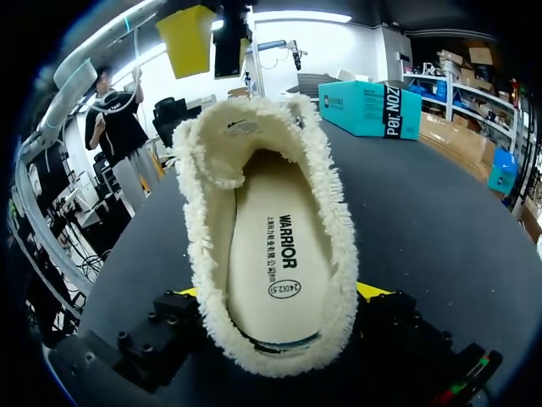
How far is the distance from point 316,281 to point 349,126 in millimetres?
448

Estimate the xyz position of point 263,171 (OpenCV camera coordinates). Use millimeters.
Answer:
(-15, -35, 139)

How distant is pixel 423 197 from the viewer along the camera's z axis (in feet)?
0.58

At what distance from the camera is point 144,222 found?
0.654 feet

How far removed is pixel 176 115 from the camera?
1.52 metres

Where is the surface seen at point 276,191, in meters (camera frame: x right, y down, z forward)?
(-0.004, -0.018, 0.126)

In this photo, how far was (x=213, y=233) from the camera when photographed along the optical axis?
0.09 m

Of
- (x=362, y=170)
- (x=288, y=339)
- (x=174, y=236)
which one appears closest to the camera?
(x=288, y=339)

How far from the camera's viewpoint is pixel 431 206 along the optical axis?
0.16 meters

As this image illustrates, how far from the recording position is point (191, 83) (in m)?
2.17

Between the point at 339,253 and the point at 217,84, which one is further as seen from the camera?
the point at 217,84

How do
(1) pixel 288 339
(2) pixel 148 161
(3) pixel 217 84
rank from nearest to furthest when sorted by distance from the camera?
1. (1) pixel 288 339
2. (2) pixel 148 161
3. (3) pixel 217 84

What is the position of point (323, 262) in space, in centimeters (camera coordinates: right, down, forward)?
(2.2, 2.4, 8.8)

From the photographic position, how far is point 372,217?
0.16 metres

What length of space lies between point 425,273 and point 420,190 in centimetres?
14.2

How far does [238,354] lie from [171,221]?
0.636 feet

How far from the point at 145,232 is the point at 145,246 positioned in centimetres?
3.0

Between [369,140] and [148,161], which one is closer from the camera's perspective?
[369,140]

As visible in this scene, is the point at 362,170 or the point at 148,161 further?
the point at 148,161

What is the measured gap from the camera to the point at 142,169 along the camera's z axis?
43.43 inches

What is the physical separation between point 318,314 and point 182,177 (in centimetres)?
9.3

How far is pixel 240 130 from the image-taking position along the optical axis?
9.5 centimetres

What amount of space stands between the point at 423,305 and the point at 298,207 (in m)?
0.12
